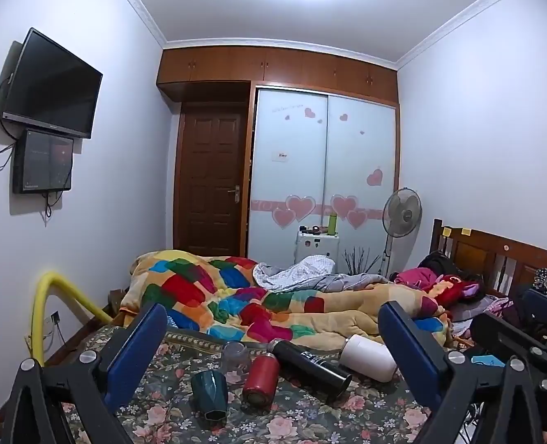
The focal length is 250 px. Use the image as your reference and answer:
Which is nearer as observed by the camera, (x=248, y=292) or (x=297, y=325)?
(x=297, y=325)

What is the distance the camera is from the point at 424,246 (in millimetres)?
1872

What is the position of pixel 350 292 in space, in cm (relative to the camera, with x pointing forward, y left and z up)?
(96.6, -31.5, -28.5)

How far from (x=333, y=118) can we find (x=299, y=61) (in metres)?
0.69

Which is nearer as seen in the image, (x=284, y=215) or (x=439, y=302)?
(x=439, y=302)

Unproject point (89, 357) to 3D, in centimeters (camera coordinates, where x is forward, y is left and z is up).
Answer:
(6.1, 6.4, -4.6)

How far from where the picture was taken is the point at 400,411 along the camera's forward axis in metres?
0.36

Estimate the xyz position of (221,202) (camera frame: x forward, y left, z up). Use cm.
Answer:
(293.1, 61.3, 23.4)

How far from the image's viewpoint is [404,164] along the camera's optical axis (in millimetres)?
2260

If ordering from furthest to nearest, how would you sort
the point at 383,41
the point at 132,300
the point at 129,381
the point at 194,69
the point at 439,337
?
the point at 194,69 → the point at 383,41 → the point at 132,300 → the point at 439,337 → the point at 129,381

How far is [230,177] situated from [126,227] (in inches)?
54.05

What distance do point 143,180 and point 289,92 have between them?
5.448ft

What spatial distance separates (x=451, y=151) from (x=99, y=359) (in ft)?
6.88

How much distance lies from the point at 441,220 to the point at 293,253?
4.572ft

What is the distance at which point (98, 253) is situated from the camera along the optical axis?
4.811 ft

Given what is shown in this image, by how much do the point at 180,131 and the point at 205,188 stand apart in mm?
787

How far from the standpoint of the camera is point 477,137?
1195 millimetres

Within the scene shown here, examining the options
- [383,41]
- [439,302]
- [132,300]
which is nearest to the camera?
[132,300]

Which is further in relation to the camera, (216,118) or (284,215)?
(216,118)

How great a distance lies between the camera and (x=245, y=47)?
211.5 cm

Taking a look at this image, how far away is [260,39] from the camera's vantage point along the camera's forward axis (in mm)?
2074

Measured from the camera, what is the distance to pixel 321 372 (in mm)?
439

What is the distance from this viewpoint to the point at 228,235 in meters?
2.98
